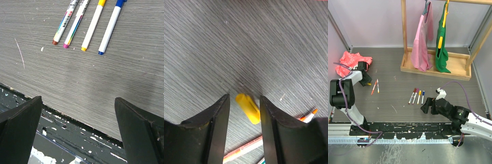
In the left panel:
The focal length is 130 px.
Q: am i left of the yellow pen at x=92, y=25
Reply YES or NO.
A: YES
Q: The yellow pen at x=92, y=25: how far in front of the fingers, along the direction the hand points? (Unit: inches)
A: 4.9
